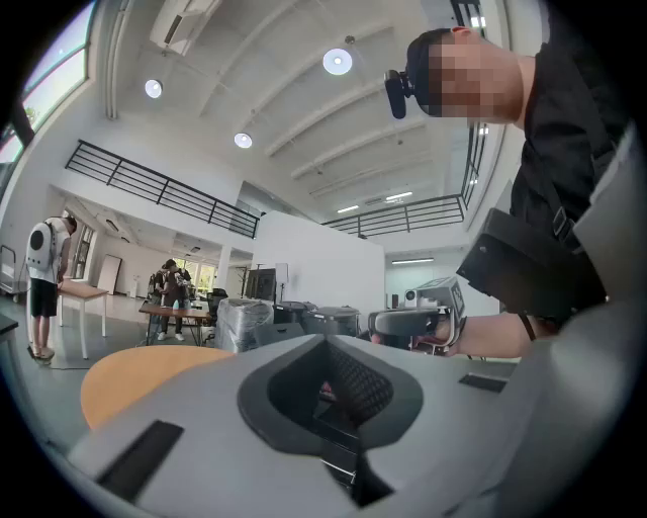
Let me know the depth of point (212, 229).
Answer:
Point (212, 229) sits about 4.43 m away.
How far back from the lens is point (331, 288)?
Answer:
About 3.37 m.
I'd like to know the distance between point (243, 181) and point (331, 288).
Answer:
Around 5.84 m, point to point.
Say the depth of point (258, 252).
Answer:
That's 5.29 m.
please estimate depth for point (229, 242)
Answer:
Point (229, 242) sits about 4.90 m away.
